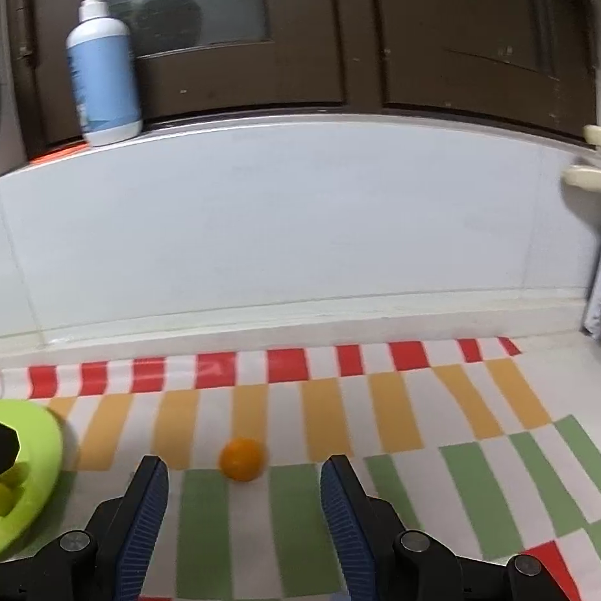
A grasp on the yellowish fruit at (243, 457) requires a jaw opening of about 0.03 m.
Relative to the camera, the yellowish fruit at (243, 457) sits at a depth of 0.29 m.
